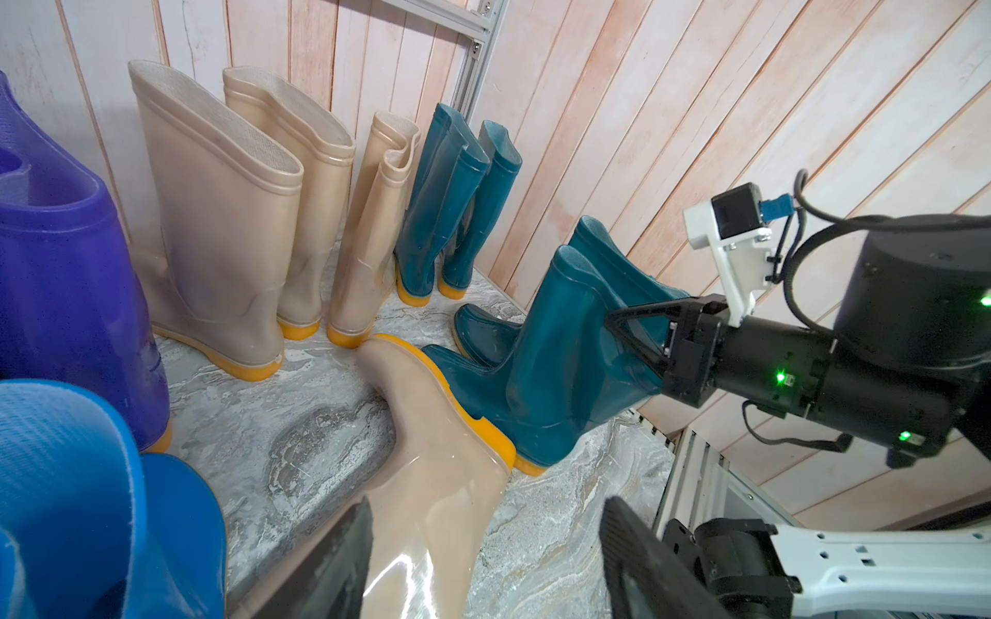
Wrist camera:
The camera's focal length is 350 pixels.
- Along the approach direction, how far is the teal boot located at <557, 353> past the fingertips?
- roughly 25.1 centimeters
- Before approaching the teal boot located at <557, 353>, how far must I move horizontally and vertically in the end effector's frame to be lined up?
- right by 7.6 centimeters, then down by 11.2 centimeters
